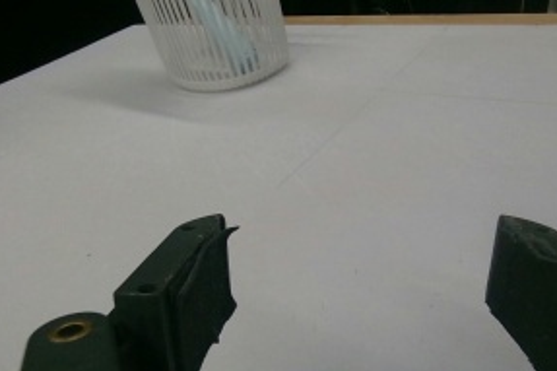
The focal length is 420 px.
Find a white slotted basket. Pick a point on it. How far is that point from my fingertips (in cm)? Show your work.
Where the fingertips would meet: pixel (358, 257), depth: about 11.2 cm
White slotted basket: pixel (218, 37), depth: about 34.4 cm
Forward = object depth - fingertip depth = 34.4 - 11.2 = 23.2 cm
Right of the fingertips: about -9.6 cm
Down from the fingertips: about -16.6 cm
Distance = sqrt(forward^2 + right^2 + down^2) = sqrt(23.2^2 + (-9.6)^2 + (-16.6)^2) = 30.1 cm
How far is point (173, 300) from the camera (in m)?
0.07
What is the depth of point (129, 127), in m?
0.35
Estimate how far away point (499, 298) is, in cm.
9.7
